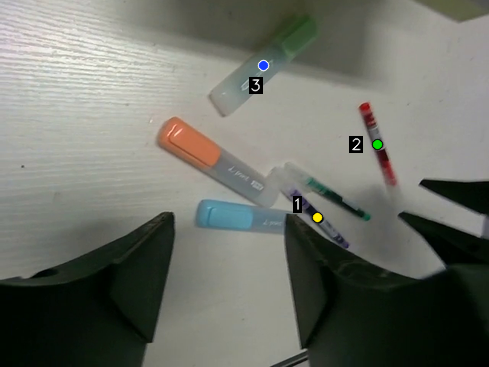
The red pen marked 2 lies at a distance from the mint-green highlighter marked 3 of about 18 cm.
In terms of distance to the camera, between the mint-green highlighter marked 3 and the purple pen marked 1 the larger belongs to the purple pen.
